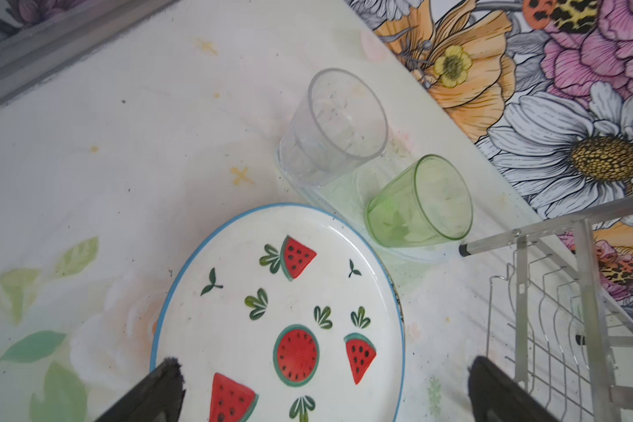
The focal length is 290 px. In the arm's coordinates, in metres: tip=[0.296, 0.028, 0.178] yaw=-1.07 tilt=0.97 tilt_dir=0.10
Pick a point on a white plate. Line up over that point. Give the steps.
White plate: at (220, 335)
Going straight down, the gripper lands at: (220, 357)
Error right in the picture ≈ -0.001 m
Error up in the picture ≈ 0.014 m
Picture right, in the arm's axes = (cos(yaw), sin(yaw)) = (cos(-1.07), sin(-1.07)) = (0.480, -0.877)
Picture up, in the arm's axes = (-sin(yaw), cos(yaw)) = (0.877, 0.480)
Move = error right × picture right + error up × picture up = -0.001 × (0.480, -0.877) + 0.014 × (0.877, 0.480) = (0.012, 0.008) m
Target = tip + move = (0.296, 0.028) + (0.012, 0.008) = (0.308, 0.036) m
Length of the move = √(0.012² + 0.008²) = 0.014 m
Lined up already (within 0.02 m)? 0.014 < 0.02, so yes
